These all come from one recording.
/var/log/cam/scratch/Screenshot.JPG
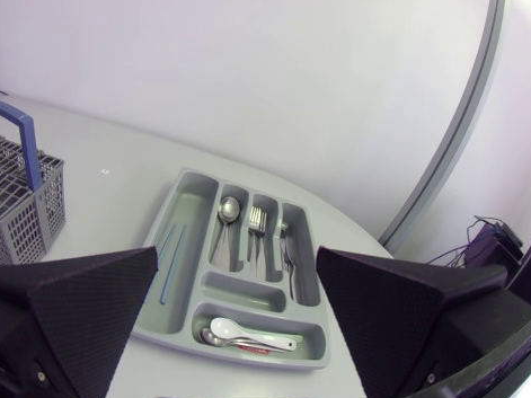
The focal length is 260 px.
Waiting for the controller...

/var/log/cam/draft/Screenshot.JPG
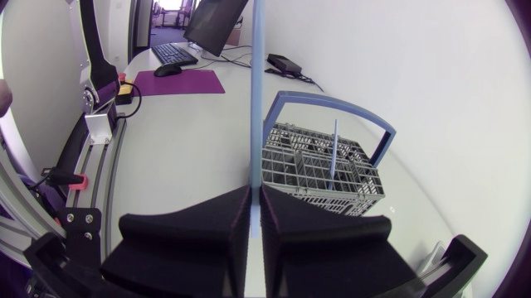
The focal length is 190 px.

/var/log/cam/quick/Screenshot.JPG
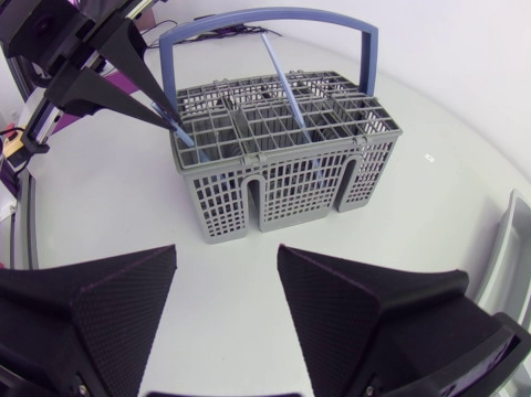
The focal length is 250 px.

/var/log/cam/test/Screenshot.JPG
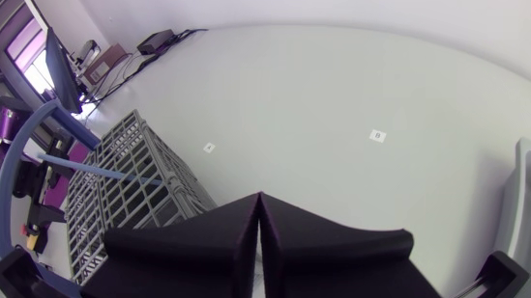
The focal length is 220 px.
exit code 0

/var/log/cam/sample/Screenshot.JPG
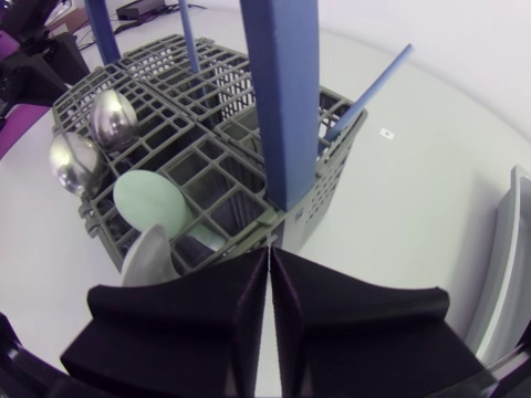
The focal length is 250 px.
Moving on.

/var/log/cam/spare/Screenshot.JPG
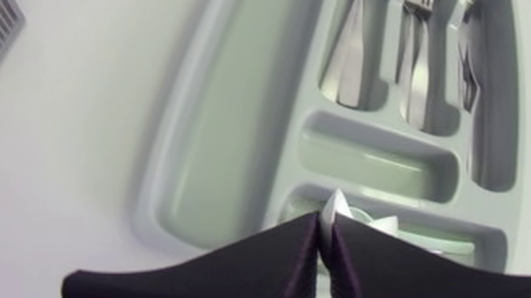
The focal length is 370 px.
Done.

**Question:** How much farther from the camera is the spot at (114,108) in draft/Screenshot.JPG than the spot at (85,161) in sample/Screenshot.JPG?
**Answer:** 22.7 cm.

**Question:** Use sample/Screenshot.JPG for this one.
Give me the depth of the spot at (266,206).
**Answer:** 11.3 cm.

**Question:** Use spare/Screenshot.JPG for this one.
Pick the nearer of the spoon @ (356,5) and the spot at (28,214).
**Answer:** The spot at (28,214).

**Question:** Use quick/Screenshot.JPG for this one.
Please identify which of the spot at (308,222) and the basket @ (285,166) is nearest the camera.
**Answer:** The basket @ (285,166).

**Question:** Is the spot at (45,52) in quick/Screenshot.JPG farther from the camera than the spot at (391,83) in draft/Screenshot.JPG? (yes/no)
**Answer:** No.

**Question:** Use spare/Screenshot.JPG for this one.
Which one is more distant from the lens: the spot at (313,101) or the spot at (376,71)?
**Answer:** The spot at (376,71).

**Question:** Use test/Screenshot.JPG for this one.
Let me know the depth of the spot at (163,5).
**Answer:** 72.8 cm.

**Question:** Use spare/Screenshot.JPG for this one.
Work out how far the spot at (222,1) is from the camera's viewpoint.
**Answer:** 25.8 cm.

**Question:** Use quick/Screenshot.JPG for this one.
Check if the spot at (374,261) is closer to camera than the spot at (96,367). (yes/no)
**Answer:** No.

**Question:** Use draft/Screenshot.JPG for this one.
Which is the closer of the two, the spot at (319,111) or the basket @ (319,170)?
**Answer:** The basket @ (319,170).

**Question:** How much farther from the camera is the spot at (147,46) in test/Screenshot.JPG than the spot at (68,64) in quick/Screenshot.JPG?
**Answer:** 67.5 cm.

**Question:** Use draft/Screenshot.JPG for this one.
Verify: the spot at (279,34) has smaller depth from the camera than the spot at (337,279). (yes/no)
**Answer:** No.

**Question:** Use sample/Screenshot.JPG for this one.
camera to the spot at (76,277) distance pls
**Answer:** 19.7 cm.

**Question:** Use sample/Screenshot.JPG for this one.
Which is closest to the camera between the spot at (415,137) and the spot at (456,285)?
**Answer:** The spot at (456,285).

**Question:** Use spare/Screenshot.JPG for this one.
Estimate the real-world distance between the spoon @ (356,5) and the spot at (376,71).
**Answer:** 8.2 cm.

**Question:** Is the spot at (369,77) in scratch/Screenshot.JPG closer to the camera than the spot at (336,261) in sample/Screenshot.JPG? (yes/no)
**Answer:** No.

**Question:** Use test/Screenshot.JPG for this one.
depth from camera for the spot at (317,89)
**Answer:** 31.8 cm.

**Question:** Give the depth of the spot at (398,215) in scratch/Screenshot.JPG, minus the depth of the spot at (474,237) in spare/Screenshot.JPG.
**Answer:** 42.7 cm.

